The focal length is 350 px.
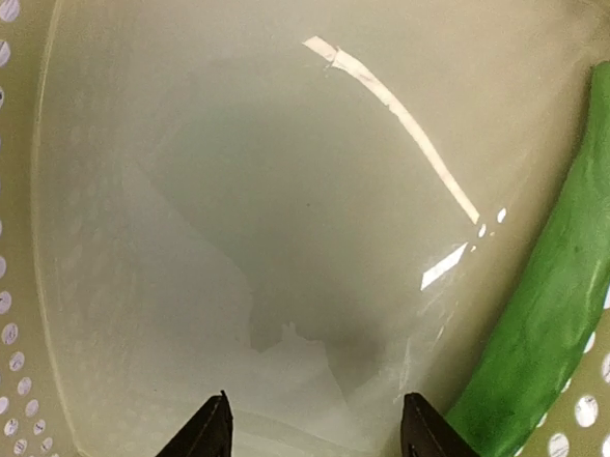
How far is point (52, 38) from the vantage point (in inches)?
3.47

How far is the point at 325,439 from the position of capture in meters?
0.119

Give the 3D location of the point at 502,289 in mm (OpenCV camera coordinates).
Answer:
(61, 19, 95)

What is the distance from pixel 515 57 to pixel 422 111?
0.108 ft

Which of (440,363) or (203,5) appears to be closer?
(203,5)

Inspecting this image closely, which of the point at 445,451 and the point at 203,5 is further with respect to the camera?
the point at 203,5

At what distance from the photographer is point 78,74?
90mm

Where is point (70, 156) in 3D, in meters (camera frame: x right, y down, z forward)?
(-0.079, -0.024, 0.098)

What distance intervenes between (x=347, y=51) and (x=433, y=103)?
0.026m

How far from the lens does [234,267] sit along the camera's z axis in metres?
0.102

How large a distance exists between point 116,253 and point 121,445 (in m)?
0.109

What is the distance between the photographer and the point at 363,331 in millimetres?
103

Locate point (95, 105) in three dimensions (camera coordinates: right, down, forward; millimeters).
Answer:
(-66, -39, 93)

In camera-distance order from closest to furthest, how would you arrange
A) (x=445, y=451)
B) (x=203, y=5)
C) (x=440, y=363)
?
(x=445, y=451), (x=203, y=5), (x=440, y=363)

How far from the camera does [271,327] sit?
0.107 m

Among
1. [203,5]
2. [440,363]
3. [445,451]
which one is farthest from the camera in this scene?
[440,363]

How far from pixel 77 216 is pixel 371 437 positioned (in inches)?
5.30

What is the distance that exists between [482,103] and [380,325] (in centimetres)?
7.1

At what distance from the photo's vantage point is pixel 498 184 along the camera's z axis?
0.286ft

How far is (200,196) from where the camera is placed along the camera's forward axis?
0.319 ft

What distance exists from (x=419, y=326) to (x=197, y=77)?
0.323ft

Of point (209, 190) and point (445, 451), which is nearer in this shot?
point (445, 451)

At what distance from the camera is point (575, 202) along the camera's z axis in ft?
0.247
